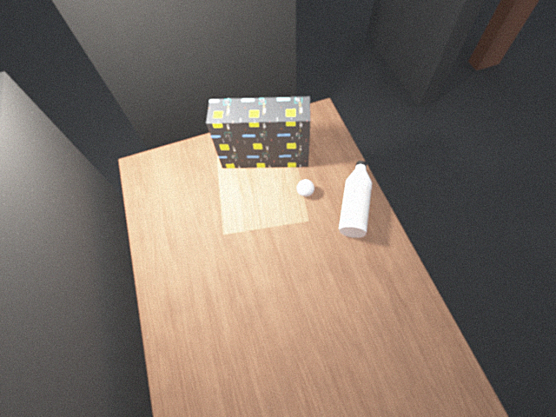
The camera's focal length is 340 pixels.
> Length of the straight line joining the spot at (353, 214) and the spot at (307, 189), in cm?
14.3 centimeters
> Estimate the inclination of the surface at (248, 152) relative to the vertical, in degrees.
0 deg
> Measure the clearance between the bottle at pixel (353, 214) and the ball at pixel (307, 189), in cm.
8.3 centimeters
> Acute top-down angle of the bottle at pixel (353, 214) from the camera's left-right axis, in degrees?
78 deg
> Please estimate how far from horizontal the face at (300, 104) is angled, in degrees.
0 deg
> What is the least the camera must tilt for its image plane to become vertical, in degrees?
62 deg
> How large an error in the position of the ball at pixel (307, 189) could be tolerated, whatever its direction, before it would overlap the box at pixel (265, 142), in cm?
6.2 centimeters
